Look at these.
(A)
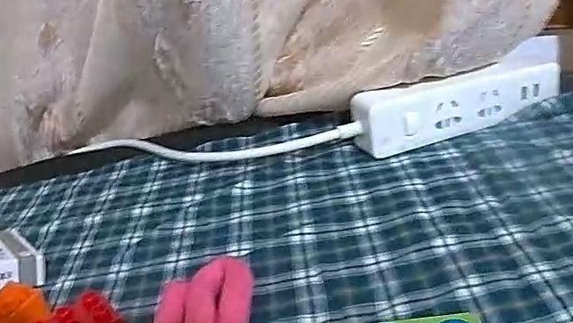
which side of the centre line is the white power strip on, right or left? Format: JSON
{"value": "right"}
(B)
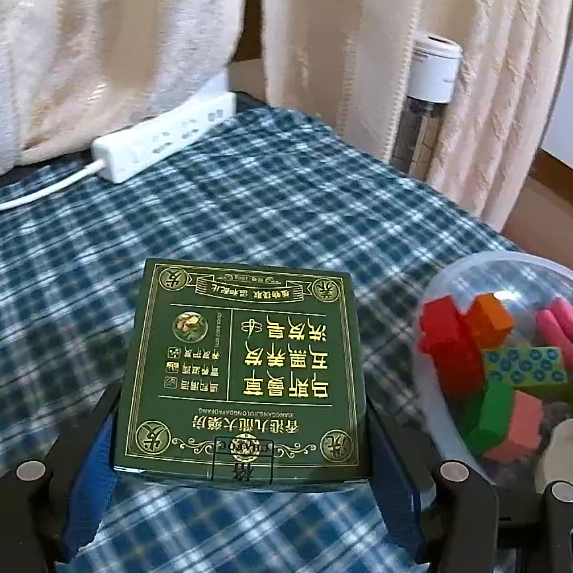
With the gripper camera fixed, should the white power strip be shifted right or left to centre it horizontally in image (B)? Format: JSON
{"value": "right"}
